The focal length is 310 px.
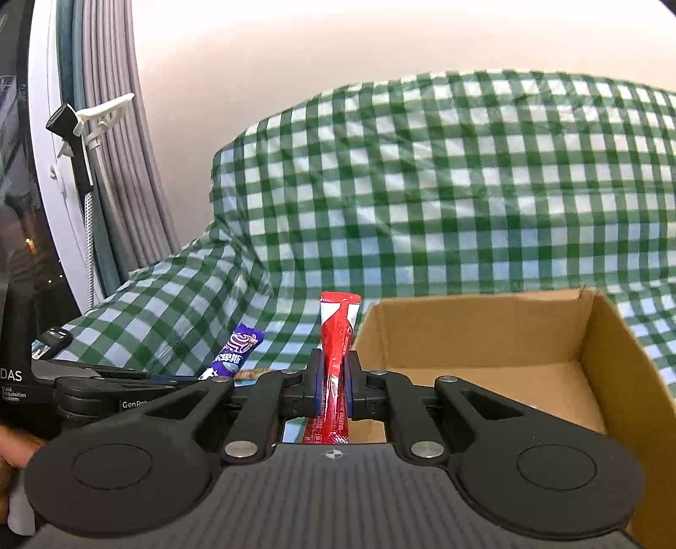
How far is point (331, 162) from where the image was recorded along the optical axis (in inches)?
22.91

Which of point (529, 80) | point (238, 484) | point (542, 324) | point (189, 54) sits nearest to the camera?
point (238, 484)

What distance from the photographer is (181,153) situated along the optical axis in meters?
0.883

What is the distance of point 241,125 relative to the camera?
2.580 feet

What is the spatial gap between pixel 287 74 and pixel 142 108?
573 millimetres

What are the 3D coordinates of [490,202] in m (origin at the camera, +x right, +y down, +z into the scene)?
(0.272, -0.141, 0.492)

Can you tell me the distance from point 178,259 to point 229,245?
11.9cm

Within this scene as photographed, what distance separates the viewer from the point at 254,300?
0.649 meters

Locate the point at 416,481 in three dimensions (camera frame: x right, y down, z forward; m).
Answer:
(0.014, 0.033, 0.044)

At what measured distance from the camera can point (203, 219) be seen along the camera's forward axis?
0.964m

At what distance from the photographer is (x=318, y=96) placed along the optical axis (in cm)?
58.4

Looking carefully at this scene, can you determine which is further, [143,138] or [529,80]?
[143,138]

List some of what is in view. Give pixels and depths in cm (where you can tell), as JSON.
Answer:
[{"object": "long red snack stick", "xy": [335, 337], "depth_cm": 15.2}, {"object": "purple packet", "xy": [236, 351]}]

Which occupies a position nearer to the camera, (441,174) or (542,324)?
(542,324)

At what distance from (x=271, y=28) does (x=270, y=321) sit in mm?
763

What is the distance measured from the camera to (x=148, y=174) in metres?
0.899

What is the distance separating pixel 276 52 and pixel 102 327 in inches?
29.99

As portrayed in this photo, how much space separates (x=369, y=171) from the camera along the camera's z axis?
560mm
